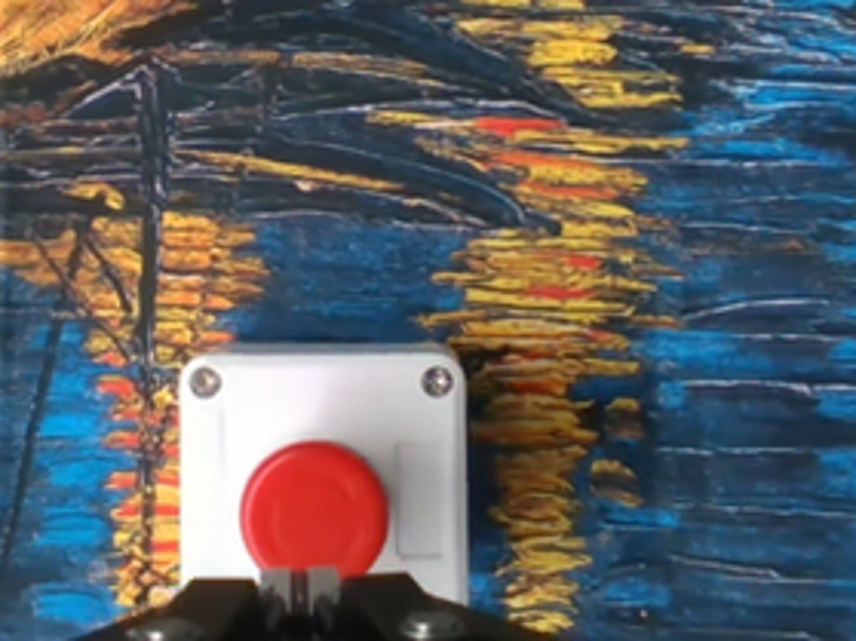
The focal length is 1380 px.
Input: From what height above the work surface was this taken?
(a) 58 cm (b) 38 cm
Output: b
